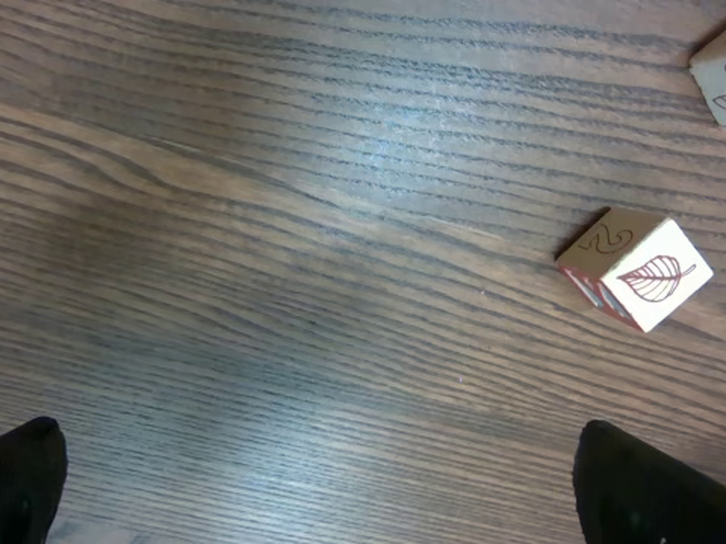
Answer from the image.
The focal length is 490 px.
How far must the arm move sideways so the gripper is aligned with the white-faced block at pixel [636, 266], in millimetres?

Approximately 109 mm right.

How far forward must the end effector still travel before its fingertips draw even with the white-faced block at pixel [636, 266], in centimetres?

7.8 cm in the pointing direction.

